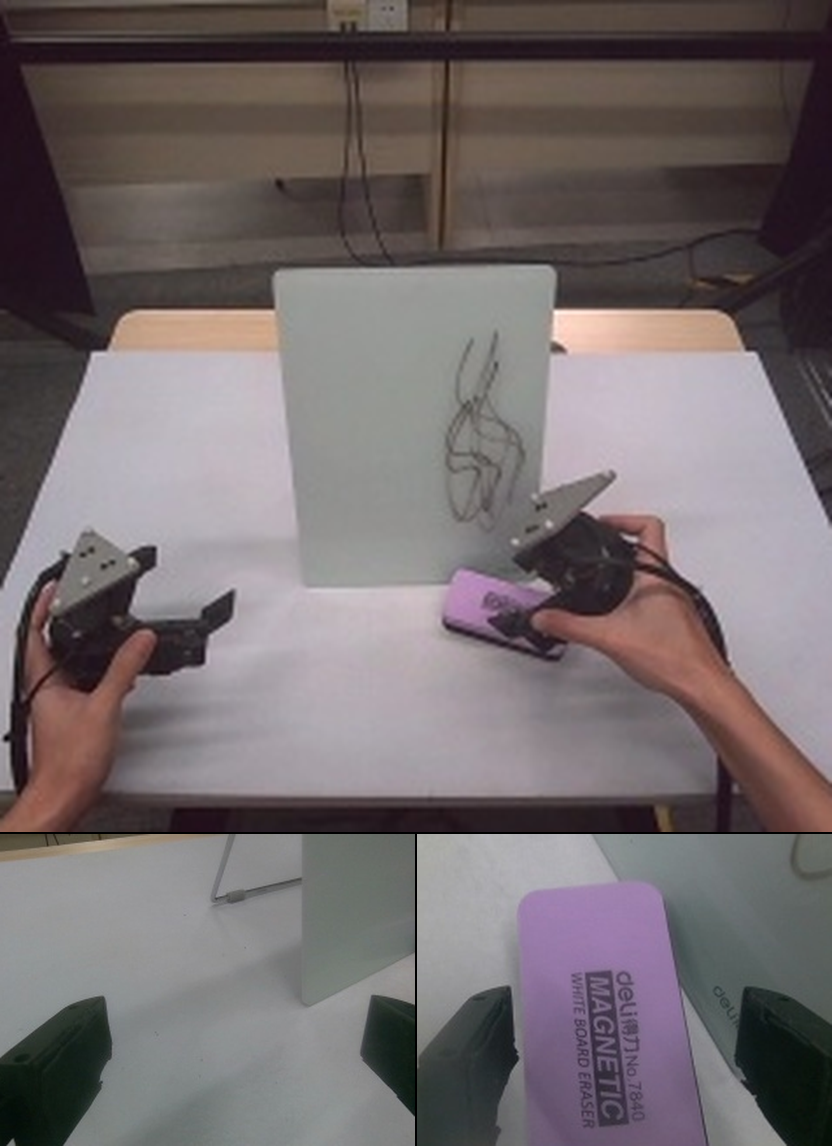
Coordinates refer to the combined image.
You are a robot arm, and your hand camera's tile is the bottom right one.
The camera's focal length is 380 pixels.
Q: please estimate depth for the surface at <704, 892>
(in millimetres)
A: 131
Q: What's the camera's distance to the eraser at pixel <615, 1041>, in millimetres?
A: 114
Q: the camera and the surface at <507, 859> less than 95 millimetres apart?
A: no
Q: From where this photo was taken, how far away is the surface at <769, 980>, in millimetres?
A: 120
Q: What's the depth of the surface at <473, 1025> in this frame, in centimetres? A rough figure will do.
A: 8
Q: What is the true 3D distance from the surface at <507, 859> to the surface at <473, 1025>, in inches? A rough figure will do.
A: 4
